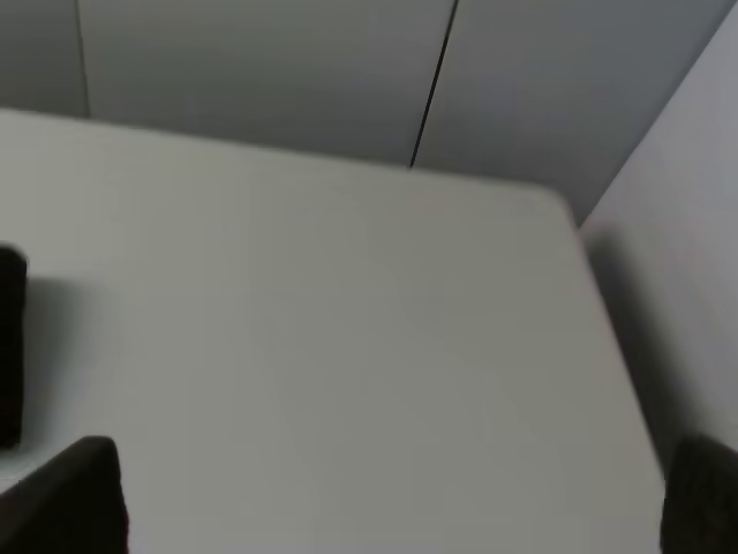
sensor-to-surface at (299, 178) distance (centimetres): 68
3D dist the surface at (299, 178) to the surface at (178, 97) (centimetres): 21
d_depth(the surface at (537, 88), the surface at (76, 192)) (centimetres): 16
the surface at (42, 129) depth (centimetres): 66
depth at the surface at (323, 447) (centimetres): 48
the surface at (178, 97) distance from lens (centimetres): 78
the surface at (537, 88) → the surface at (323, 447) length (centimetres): 48
